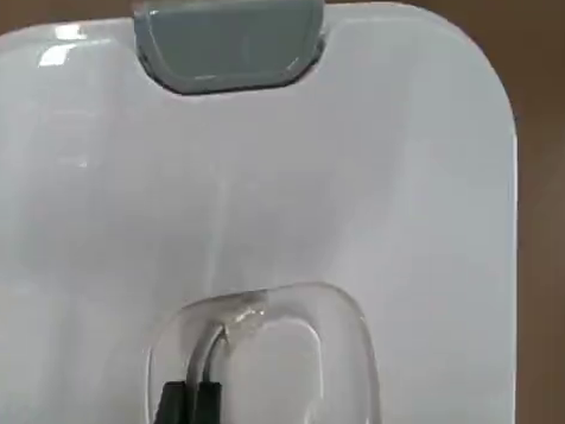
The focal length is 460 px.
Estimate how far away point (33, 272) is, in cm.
16.5
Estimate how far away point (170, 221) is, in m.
0.17
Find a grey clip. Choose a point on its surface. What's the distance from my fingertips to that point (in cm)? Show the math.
Where the fingertips would meet: at (195, 401), depth ≈ 15.6 cm
Grey clip: at (202, 45), depth ≈ 15.5 cm
Ahead = object depth - fingertip depth = 15.5 - 15.6 = -0.1 cm
Right of the fingertips ≈ 0.2 cm
Down from the fingertips ≈ -12.1 cm
Straight-line distance = sqrt(ahead^2 + right^2 + down^2) = sqrt((-0.1)^2 + 0.2^2 + (-12.1)^2) = 12.1 cm
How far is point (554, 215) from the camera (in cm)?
36.7
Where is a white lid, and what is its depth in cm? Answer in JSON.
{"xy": [78, 200], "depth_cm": 16.3}
